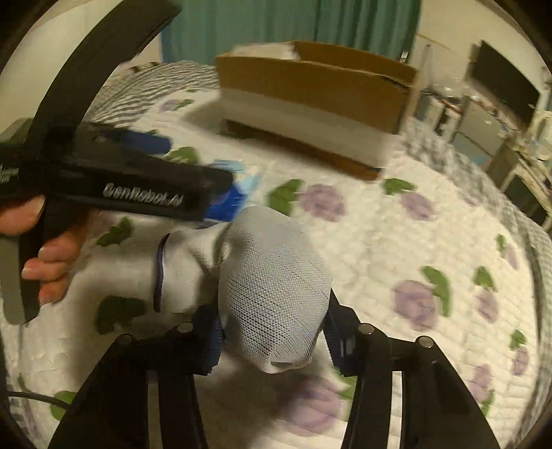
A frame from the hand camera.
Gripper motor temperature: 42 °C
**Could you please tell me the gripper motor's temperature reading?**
42 °C

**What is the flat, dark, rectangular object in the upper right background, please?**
A screen, probably a TV or monitor

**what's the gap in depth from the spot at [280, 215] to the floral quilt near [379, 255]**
approx. 41 millimeters

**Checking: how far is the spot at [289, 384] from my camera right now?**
approx. 100 millimeters

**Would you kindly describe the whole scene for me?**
A black gripper is holding a bundle of whitish fabric above a pale cover patterned with purple flowers and green leaves. A brown and white box sits further back, with a blue and white item nearer the gripper. A hand is visible at the left, and there is a green curtain and a dark screen in the background.

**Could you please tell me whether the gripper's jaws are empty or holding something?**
Holding something

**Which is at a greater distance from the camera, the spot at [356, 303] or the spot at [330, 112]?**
the spot at [330, 112]

